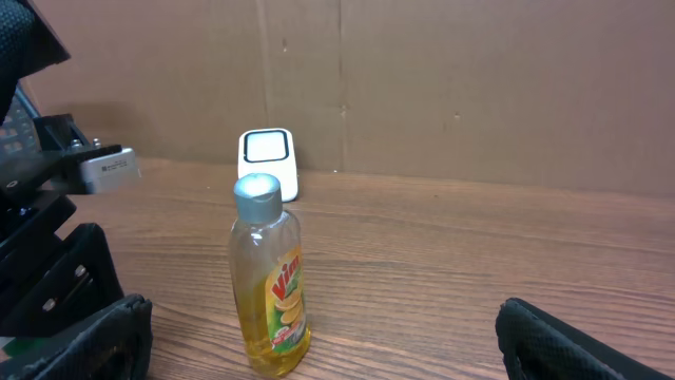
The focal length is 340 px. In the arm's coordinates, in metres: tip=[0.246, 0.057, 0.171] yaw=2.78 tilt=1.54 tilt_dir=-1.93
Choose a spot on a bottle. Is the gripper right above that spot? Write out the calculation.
Bottle: at (266, 254)
Where the gripper would land: below the picture
Offset right in the picture ≈ -0.050 m
Offset up in the picture ≈ 0.119 m
Picture right, in the arm's axes = (cos(yaw), sin(yaw)) = (cos(2.78), sin(2.78)) = (-0.935, 0.354)
Picture up, in the arm's axes = (-sin(yaw), cos(yaw)) = (-0.354, -0.935)
Move = offset right × picture right + offset up × picture up = -0.050 × (-0.935, 0.354) + 0.119 × (-0.354, -0.935) = (0.005, -0.129) m
New position = tip + move = (0.246, 0.057) + (0.005, -0.129) = (0.251, -0.072) m
Distance to move = √(0.005² + (-0.129)²) = 0.129 m
Lined up (within 0.02 m)? 0.129 ≥ 0.02, so no
